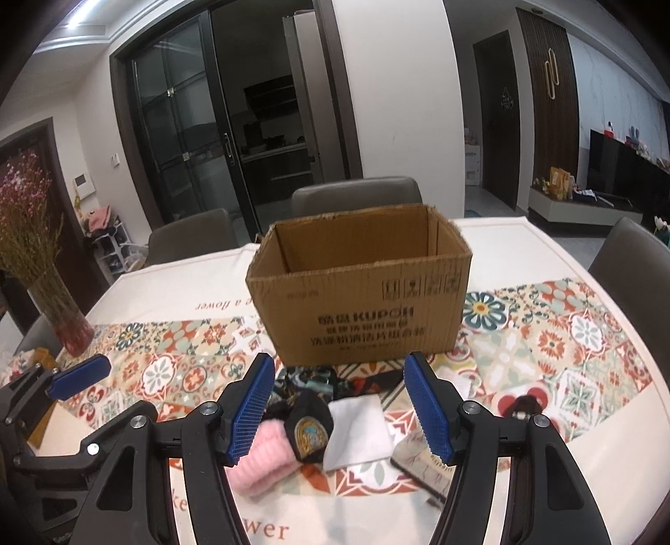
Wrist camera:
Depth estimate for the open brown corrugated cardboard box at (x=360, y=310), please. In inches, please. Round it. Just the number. 11
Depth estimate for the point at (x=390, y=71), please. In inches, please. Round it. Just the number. 37
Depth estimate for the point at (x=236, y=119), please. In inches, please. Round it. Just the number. 113
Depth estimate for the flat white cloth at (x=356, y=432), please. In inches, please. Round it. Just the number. 10
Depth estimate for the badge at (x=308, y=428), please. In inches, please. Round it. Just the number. 9
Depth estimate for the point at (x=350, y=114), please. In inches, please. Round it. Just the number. 44
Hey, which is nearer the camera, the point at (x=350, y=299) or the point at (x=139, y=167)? point at (x=350, y=299)
